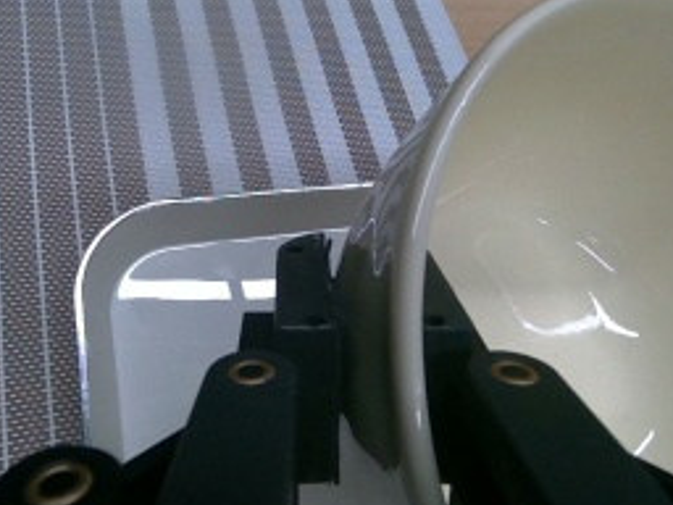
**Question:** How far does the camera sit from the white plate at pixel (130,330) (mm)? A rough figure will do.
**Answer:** Roughly 177 millimetres.

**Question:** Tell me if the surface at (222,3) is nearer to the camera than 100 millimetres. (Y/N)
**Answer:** N

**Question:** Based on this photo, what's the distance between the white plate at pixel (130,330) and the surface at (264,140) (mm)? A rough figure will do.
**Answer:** Straight line: 89 millimetres.

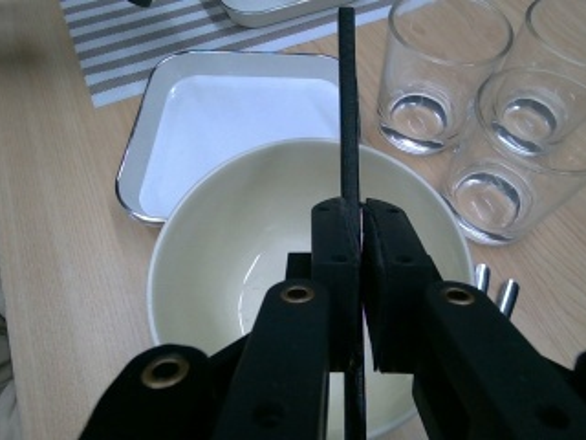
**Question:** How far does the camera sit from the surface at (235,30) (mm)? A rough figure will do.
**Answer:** Roughly 358 millimetres.

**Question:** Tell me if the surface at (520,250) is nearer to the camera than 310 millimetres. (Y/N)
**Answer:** Y

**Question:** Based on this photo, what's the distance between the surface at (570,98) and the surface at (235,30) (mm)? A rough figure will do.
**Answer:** Straight line: 274 millimetres.

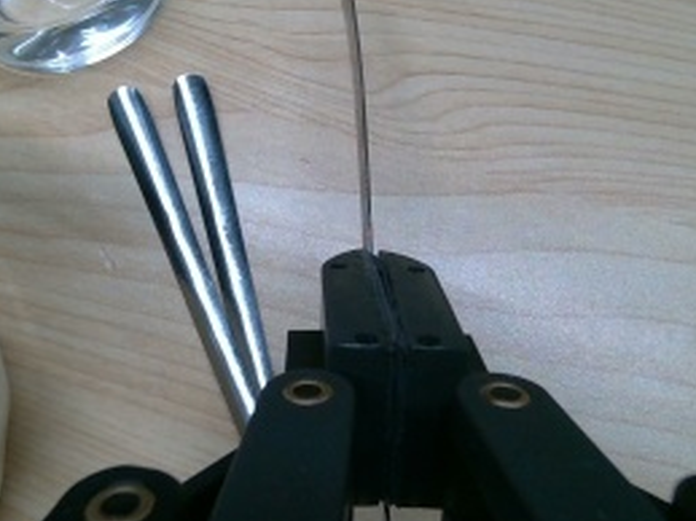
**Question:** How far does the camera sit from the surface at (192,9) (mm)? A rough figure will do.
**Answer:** Roughly 177 millimetres.

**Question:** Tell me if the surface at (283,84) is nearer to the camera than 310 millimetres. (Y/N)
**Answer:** Y

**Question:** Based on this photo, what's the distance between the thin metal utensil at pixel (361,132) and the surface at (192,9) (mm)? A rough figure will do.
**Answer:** Straight line: 69 millimetres.

